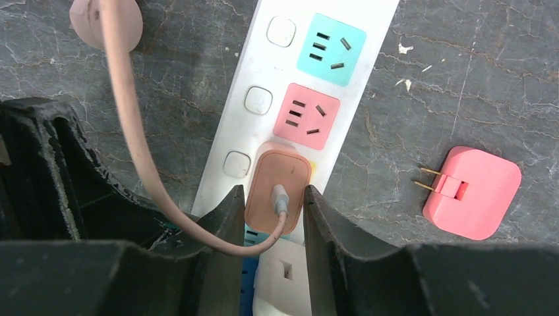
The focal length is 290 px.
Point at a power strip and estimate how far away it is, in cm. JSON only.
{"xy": [315, 39], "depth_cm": 16.9}
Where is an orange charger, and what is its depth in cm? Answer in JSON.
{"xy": [476, 184], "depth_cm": 20.9}
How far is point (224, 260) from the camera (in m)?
0.086
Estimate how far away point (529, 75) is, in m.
0.211
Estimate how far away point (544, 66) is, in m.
0.211
